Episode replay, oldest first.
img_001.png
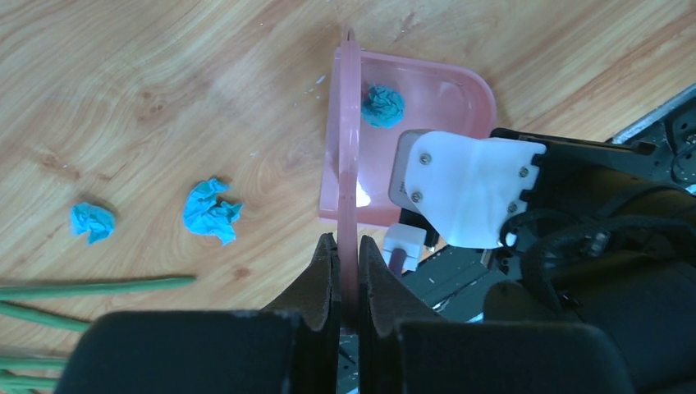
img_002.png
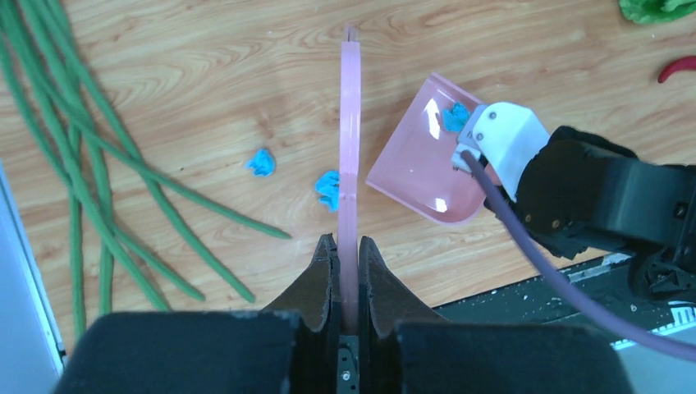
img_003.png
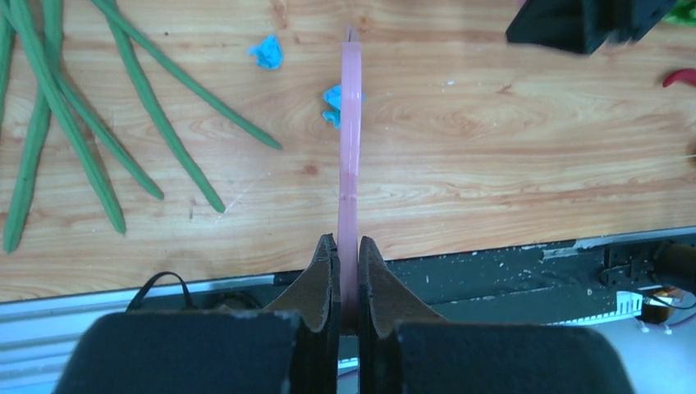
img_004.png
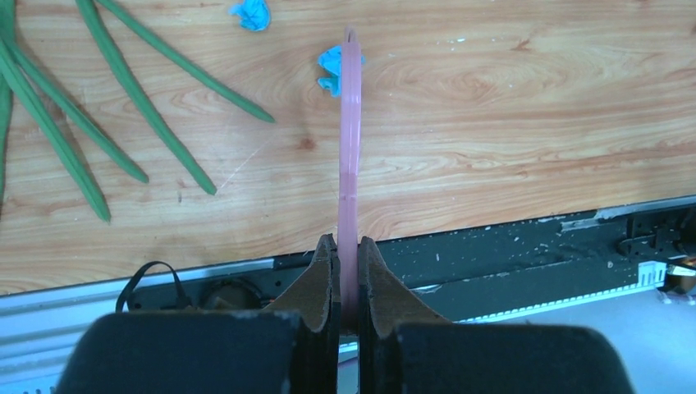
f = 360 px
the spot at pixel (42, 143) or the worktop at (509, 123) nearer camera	The spot at pixel (42, 143).
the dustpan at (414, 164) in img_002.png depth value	42.1cm.
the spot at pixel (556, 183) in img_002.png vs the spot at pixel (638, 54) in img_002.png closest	The spot at pixel (556, 183) in img_002.png.
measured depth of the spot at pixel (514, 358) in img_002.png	3.1cm.
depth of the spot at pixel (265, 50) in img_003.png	36.1cm.
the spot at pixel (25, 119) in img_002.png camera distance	41.4cm.
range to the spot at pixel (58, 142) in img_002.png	41.5cm.
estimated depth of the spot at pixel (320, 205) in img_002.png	45.4cm.
